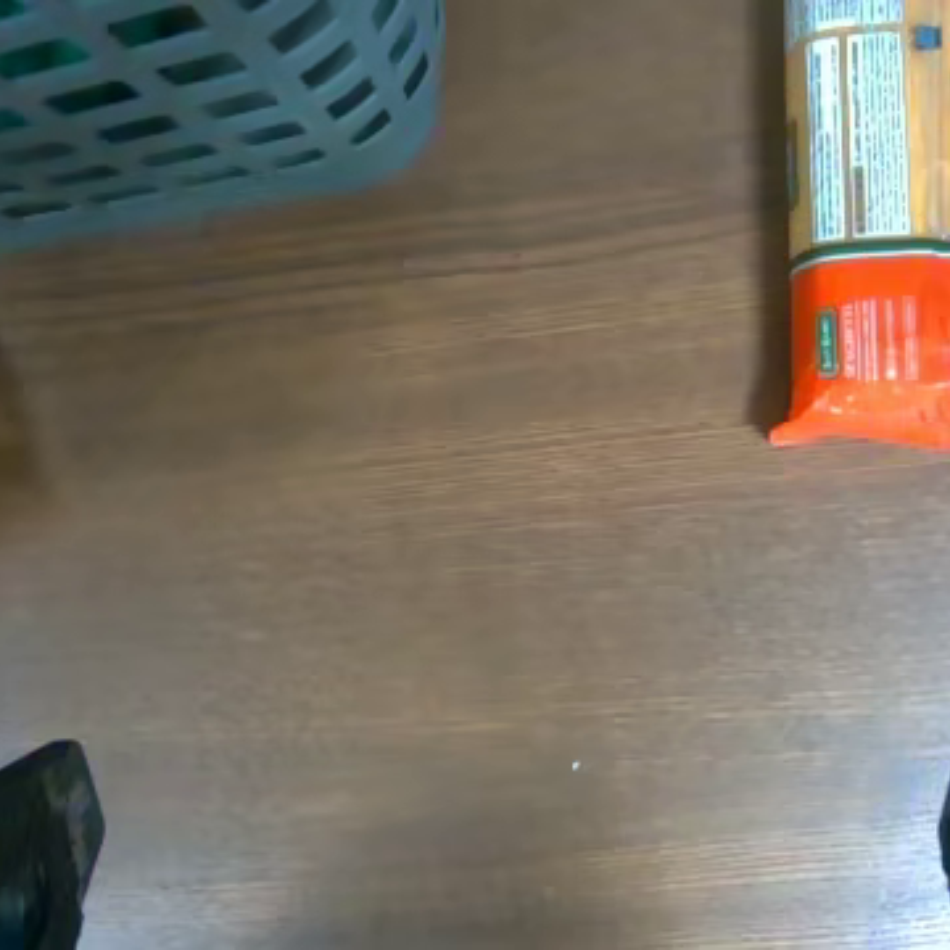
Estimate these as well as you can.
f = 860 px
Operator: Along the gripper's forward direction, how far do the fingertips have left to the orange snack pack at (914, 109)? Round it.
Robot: About 25 centimeters.
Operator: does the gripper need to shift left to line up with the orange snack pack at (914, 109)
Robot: Nope.
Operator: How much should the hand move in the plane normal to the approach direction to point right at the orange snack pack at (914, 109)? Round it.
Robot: Right by 14 centimeters, up by 6 centimeters.
